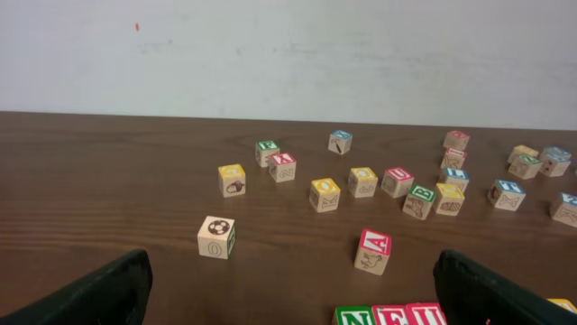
Q1. In the real world, how wide is the red-faced cube located at (x=281, y=161)?
A1. roughly 4.0 centimetres

Q2. Roughly how far is the block located at (x=217, y=233) from the red-faced cube located at (x=281, y=161) in the actual scene?
A2. roughly 16.1 centimetres

Q3. Compute the depth of the block located at (x=217, y=233) in camera coordinates.
A3. roughly 28.9 centimetres

